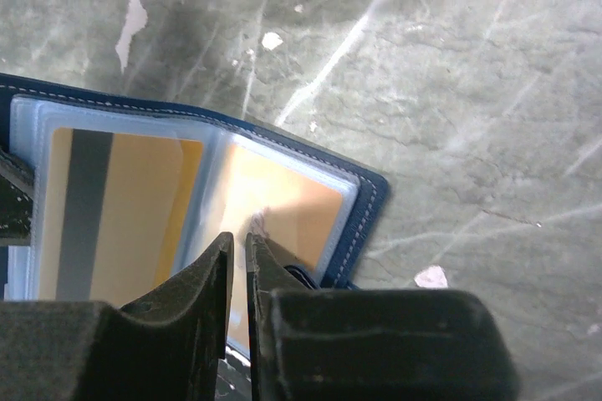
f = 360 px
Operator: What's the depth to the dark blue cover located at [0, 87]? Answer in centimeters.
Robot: 11.8 centimeters
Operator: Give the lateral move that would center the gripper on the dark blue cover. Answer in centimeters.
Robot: 7.7 centimeters to the left
